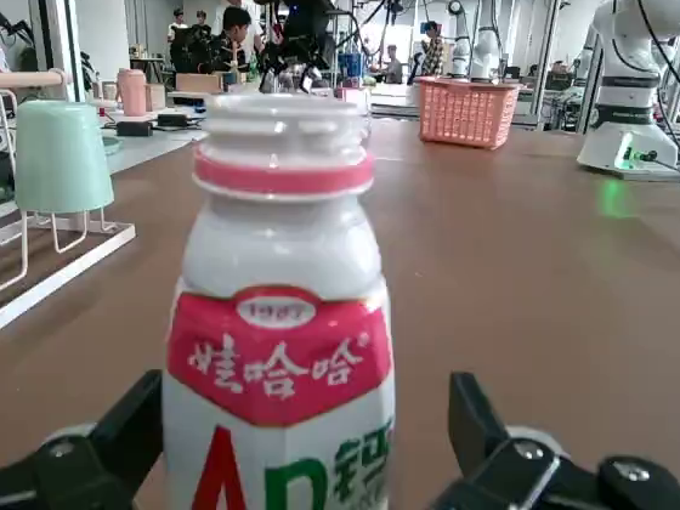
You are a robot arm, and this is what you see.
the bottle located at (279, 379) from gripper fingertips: 7 centimetres
